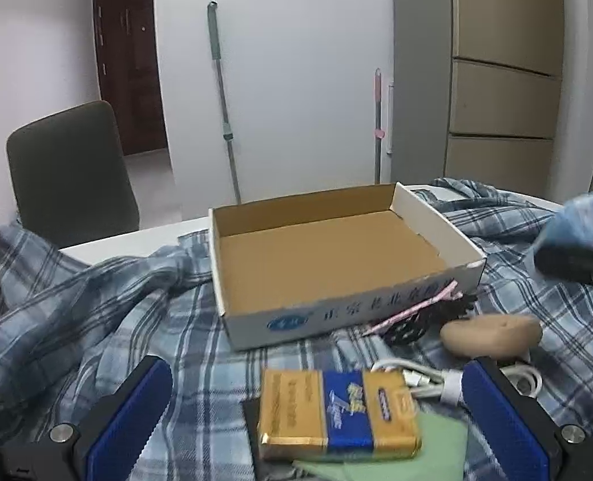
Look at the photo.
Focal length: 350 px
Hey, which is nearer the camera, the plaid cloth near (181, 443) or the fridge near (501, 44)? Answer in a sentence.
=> The plaid cloth is closer.
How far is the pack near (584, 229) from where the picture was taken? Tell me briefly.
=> 5.1 inches from the camera.
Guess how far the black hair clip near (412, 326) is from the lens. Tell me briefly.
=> Around 10.2 inches.
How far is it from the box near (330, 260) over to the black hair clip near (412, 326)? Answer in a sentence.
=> They're about 5.2 inches apart.
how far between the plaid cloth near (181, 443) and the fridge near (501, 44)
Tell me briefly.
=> Roughly 49.1 inches.
